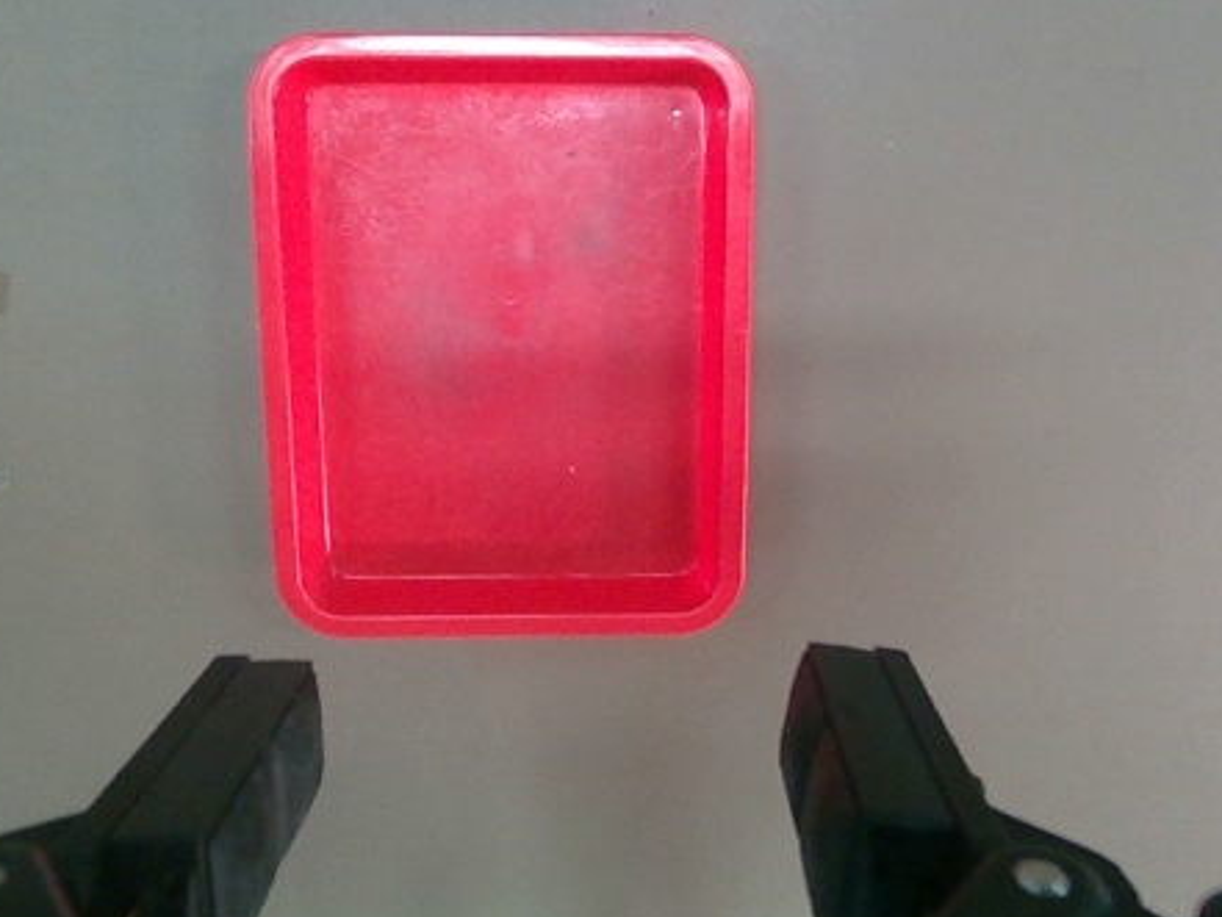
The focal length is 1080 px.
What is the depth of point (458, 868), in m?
0.667
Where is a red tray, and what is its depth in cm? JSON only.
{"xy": [502, 225], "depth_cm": 59.7}
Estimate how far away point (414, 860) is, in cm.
66.5
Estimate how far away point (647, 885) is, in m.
0.673
